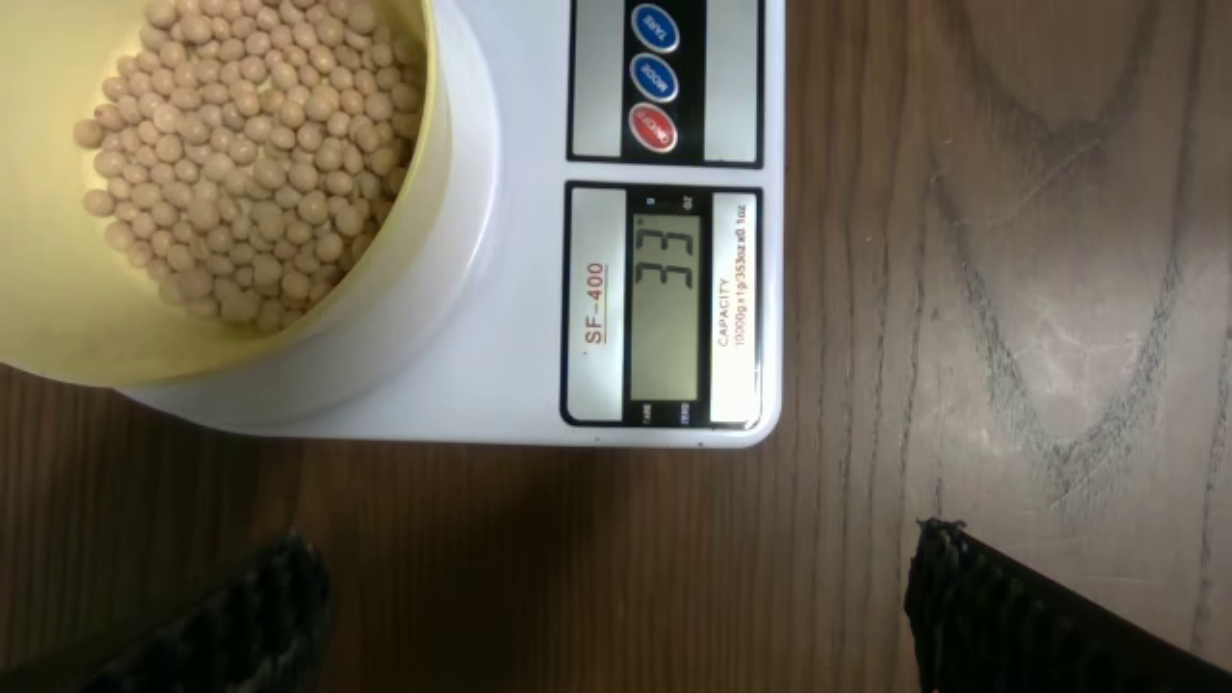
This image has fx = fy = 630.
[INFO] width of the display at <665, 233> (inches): 0.7
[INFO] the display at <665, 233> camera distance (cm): 17.6
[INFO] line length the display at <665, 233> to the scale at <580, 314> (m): 0.033
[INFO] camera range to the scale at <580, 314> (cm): 17.4
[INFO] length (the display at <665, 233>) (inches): 2.0
